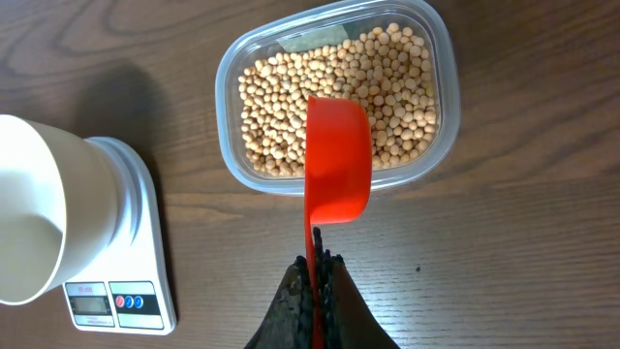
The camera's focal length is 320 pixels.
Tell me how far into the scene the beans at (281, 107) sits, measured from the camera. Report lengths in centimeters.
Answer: 23.3
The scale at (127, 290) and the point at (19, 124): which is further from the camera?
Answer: scale at (127, 290)
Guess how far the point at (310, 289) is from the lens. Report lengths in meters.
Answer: 0.081
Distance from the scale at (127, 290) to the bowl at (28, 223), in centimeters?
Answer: 13.2
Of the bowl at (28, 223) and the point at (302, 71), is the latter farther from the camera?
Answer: no
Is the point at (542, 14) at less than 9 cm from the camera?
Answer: no
